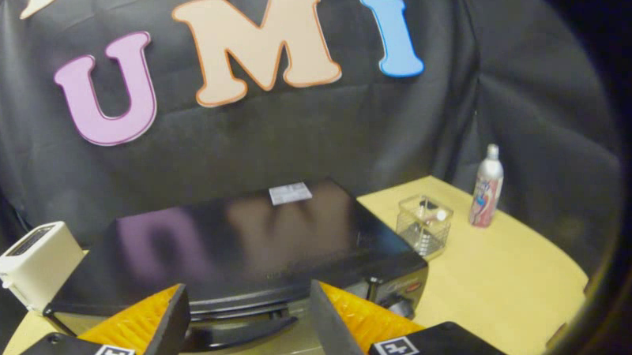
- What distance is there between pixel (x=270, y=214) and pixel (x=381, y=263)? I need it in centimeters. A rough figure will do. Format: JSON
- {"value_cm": 14}
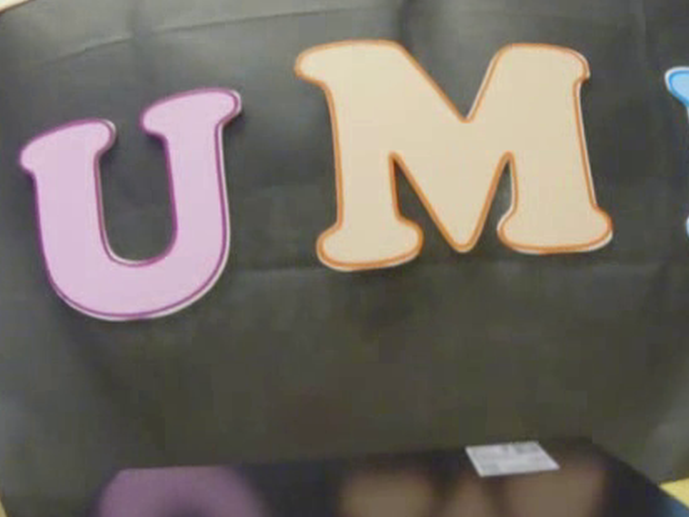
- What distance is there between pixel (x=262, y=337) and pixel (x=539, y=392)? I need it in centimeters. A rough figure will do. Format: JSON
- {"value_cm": 34}
